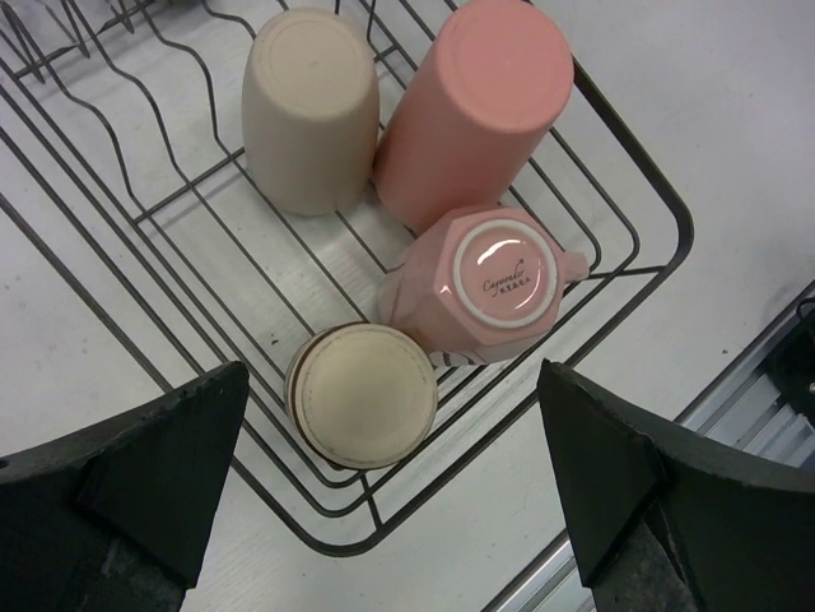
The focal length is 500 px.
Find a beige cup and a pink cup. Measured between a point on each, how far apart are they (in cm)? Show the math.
Beige cup: at (310, 79), depth ≈ 21.0 cm
Pink cup: at (474, 293), depth ≈ 21.1 cm
Gap across the image ≈ 11.5 cm
Depth gap = 21.1 - 21.0 = 0.1 cm
Straight-line distance = √(gap across the image² + depth gap²) = √(11.5² + 0.1²) = 11.5 cm
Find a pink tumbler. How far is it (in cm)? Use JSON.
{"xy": [490, 86], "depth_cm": 19.9}
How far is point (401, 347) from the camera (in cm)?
22.7
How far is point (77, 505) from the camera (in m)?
0.075
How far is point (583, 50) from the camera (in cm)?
39.0
